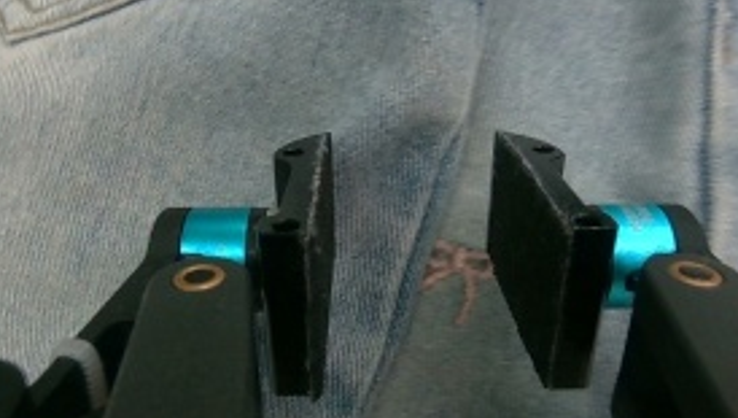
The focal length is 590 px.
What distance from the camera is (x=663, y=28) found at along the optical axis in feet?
0.43

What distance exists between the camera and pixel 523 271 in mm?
91

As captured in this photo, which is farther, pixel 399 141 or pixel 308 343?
pixel 399 141

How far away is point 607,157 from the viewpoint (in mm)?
121

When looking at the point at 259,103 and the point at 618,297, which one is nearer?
the point at 618,297

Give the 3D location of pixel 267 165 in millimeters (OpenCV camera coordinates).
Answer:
(-22, -9, 127)

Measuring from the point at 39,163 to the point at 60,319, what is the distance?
0.125 ft

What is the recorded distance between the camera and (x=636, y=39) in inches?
5.27

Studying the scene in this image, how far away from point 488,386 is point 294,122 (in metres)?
0.07

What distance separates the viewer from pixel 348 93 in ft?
0.43

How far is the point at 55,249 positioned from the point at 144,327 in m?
0.07

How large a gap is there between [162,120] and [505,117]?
7.7cm

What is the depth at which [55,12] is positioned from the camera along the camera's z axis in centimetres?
15.0

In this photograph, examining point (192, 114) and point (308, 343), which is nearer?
point (308, 343)

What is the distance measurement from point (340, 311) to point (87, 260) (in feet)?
0.17

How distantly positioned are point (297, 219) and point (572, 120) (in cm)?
7.4

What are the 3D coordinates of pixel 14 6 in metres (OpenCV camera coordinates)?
(-0.093, -0.053, 0.153)

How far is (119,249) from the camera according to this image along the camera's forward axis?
0.12m

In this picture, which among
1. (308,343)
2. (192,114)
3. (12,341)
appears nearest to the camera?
(308,343)

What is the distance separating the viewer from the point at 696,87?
12.1cm

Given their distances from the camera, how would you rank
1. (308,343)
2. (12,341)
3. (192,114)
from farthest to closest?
(192,114) > (12,341) > (308,343)

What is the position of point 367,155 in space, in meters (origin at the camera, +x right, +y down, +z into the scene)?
(0.000, -0.011, 0.123)

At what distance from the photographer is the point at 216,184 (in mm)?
127
